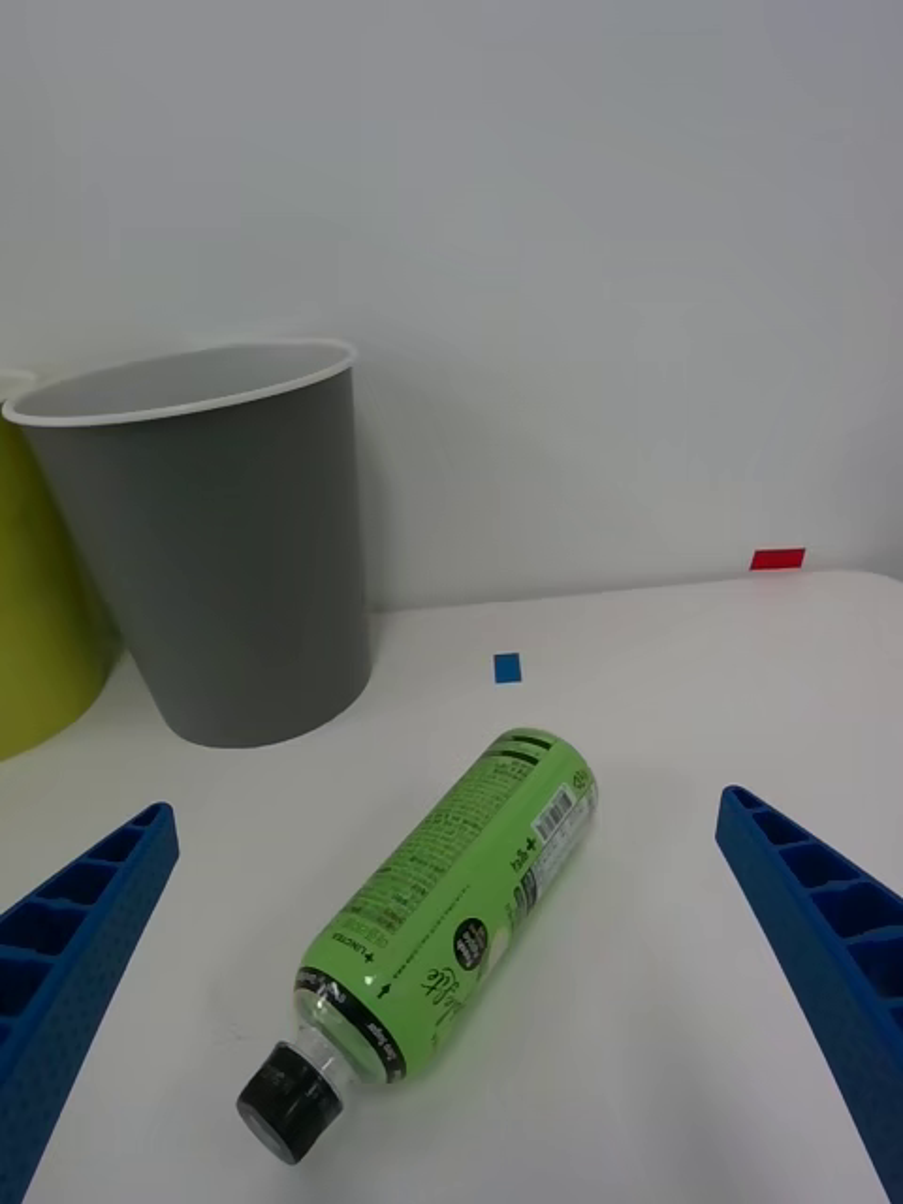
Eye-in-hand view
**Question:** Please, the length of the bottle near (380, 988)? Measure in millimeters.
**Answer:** 205 mm

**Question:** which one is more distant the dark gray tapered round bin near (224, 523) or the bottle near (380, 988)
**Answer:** the dark gray tapered round bin

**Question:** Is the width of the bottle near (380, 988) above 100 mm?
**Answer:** nope

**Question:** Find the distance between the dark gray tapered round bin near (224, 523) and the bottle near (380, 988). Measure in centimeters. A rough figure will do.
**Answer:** 25 cm

